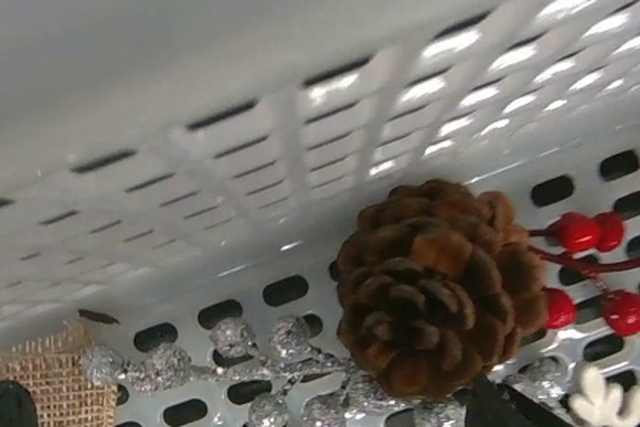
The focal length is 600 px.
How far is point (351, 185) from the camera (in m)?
0.110
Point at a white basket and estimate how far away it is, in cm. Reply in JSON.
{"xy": [99, 73], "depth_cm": 4.1}
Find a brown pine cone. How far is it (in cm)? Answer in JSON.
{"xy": [441, 298], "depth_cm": 9.2}
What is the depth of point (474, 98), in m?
0.079
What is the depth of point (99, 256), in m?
0.092
